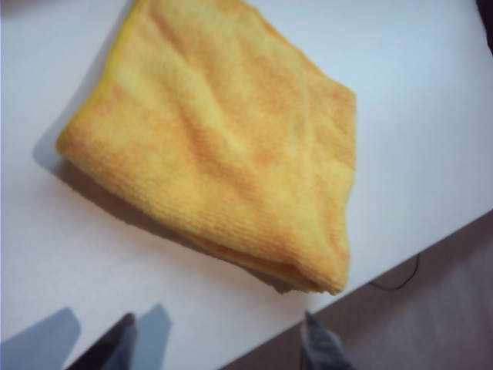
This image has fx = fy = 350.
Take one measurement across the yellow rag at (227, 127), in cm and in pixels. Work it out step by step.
Actual size ≈ 15.2 cm
Edge pixels: (107, 59), (347, 195)
Apparent size = √((347 − 107)² + (195 − 59)²) = 276 px
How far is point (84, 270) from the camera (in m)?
0.138
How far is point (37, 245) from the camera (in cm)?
13.1
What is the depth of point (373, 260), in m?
0.258
